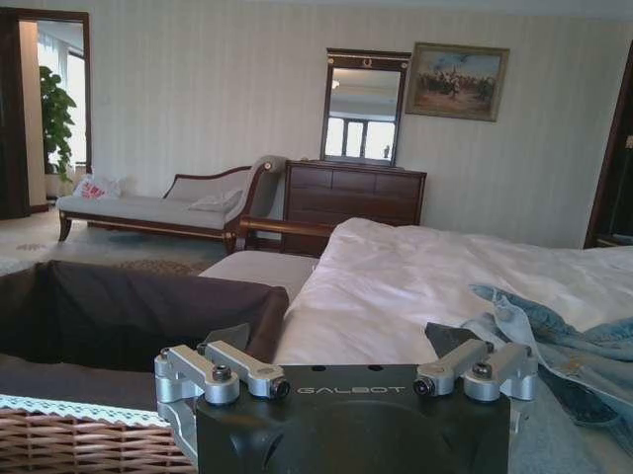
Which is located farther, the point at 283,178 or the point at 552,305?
the point at 283,178

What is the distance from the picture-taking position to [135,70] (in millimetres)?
3799

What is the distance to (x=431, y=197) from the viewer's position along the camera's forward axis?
12.135 ft

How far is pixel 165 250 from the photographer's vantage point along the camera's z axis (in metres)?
3.432

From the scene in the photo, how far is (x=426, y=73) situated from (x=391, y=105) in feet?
1.356

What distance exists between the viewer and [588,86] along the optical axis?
11.059ft

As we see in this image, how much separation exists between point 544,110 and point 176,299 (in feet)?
12.482

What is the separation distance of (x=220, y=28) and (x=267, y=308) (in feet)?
12.505

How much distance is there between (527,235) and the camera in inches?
144.14

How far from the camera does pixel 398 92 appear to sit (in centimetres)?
352.3

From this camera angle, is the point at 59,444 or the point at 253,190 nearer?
the point at 59,444

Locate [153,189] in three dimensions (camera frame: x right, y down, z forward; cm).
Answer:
(-168.4, -53.8, 399.5)

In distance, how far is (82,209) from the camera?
130.64 inches

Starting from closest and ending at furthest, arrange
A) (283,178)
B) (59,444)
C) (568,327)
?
(59,444), (568,327), (283,178)

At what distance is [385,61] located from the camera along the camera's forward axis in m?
3.465

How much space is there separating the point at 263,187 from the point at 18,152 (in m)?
2.885

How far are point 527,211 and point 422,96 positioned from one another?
1452 mm

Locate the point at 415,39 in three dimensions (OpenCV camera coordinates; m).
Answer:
(0.875, -1.811, 3.465)

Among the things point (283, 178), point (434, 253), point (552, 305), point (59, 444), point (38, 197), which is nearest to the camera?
point (59, 444)

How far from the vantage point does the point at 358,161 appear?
3.680 meters

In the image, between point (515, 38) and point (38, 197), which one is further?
point (38, 197)

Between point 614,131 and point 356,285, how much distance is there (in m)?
3.669

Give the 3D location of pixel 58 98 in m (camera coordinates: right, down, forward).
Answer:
(-3.305, -1.830, 4.937)
